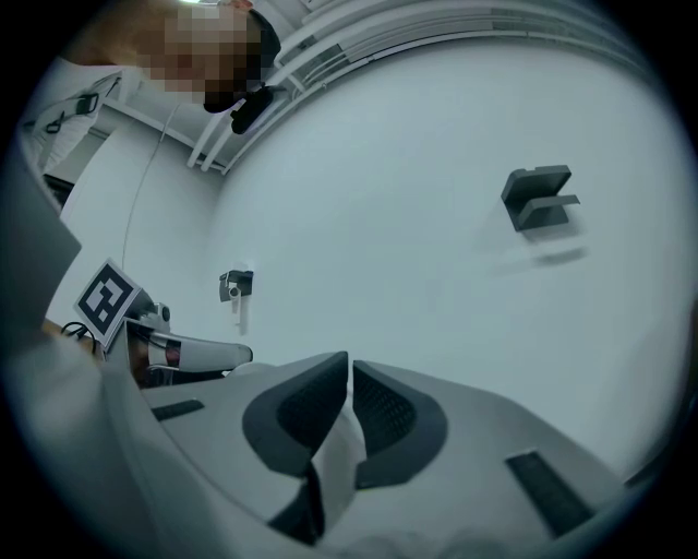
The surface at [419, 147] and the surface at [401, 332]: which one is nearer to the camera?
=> surface at [401, 332]
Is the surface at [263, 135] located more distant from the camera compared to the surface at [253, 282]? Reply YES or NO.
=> YES
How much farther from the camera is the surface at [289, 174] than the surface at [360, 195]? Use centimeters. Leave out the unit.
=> 25.0
